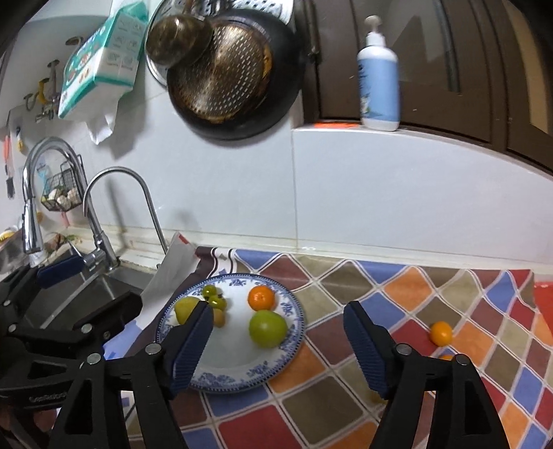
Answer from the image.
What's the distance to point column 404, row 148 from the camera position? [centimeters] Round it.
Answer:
Roughly 27 centimeters from the viewpoint.
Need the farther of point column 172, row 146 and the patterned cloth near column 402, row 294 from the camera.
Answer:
The farther one is point column 172, row 146.
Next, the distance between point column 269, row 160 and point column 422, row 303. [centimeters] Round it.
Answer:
Estimated: 34 centimeters.
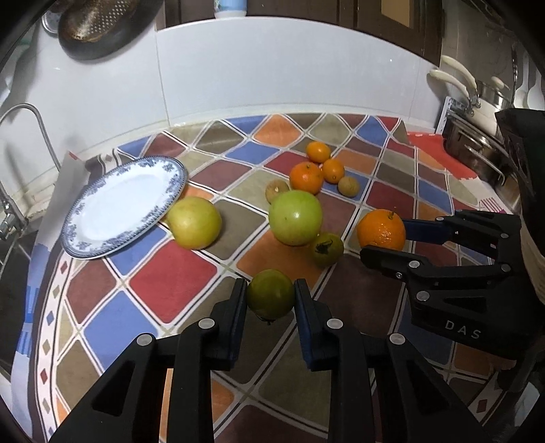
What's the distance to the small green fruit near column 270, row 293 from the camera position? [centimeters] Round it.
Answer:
Roughly 10 centimeters from the viewpoint.
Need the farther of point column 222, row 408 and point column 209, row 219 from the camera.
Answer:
The farther one is point column 209, row 219.
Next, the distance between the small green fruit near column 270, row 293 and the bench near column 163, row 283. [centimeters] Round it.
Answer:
Estimated: 12 centimeters.
